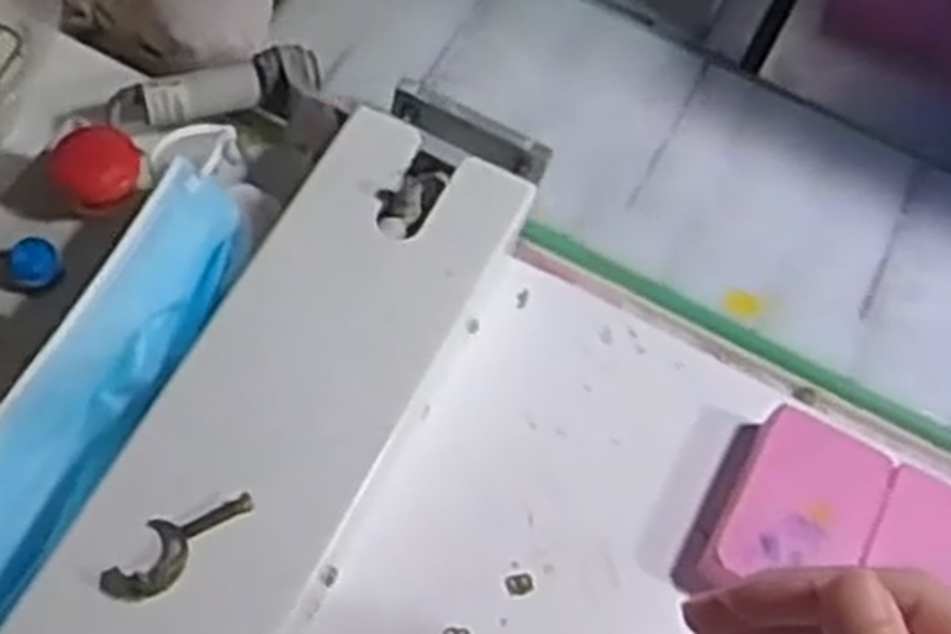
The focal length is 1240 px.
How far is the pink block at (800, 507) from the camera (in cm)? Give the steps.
Opposite edges: (794, 404), (711, 587)
Actual size ≈ 6.8 cm
Size in pixels = √((794 - 711)² + (587 - 404)²) = 201 px
Distance = focal length · actual size / size in pixels = 1240 · 6.8 / 201 = 42.0 cm
